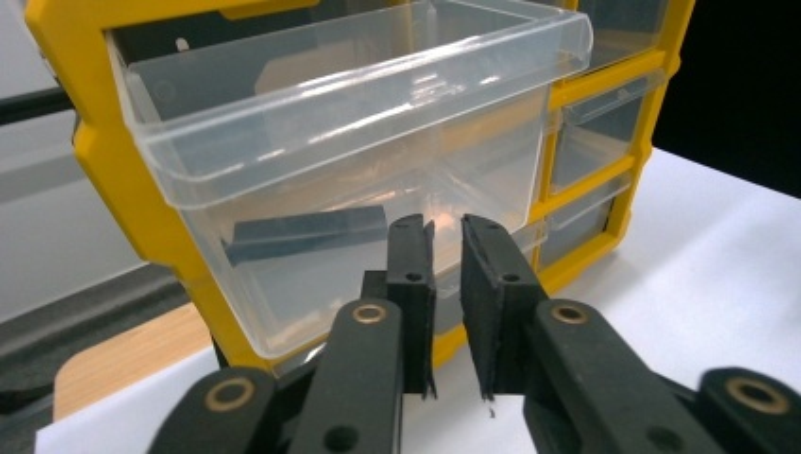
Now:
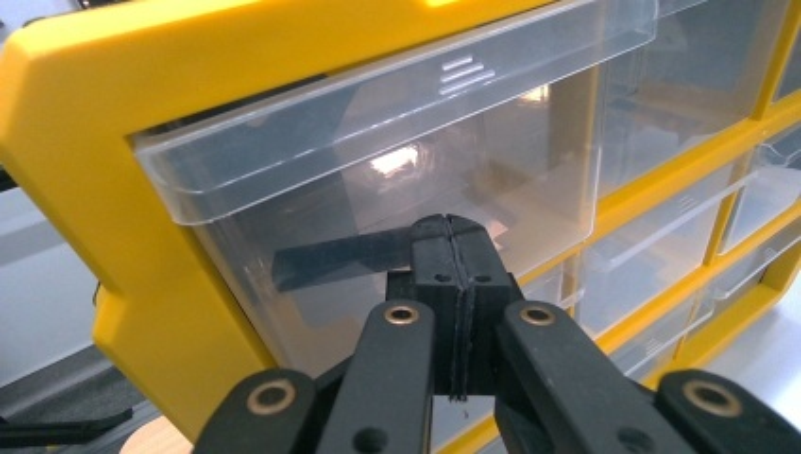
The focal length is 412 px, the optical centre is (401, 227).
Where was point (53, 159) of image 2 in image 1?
[62, 35]
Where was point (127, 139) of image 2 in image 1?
[102, 30]
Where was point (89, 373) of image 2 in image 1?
[14, 346]
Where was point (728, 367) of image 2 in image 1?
[573, 293]
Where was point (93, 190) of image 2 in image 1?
[82, 56]
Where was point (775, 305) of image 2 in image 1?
[614, 249]
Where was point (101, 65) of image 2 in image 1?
out of view
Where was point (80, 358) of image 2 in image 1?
[3, 330]
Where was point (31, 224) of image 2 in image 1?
out of view
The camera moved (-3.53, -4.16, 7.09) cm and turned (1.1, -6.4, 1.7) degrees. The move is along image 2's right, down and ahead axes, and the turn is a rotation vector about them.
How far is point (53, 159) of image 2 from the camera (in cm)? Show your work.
Match in image 1: (62, 35)
Lens distortion: small
With the camera's turn undone = (62, 35) rotated by (-1.1, 6.4, -1.7) degrees = (130, 68)
Shift in y = 68 - 159 = -91 px
Pixels from centre = 68 - 227 = -159 px
Depth = (focal length × move down - pixels from centre × move ahead) / shift = (412 × (-4.16) - (-159) × 7.09) / (-91) = (-1713.92 - (-1127.31)) / (-91) = -586.61 / (-91) = 6.4 cm
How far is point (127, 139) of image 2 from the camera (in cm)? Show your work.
Match in image 1: (102, 30)
Lens distortion: small
With the camera's turn undone = (102, 30) rotated by (-1.1, 6.4, -1.7) degrees = (164, 61)
Shift in y = 61 - 139 = -78 px
Pixels from centre = 61 - 227 = -166 px
Depth = (focal length × move down - pixels from centre × move ahead) / shift = (412 × (-4.16) - (-166) × 7.09) / (-78) = (-1713.92 - (-1176.94)) / (-78) = -536.98 / (-78) = 6.9 cm
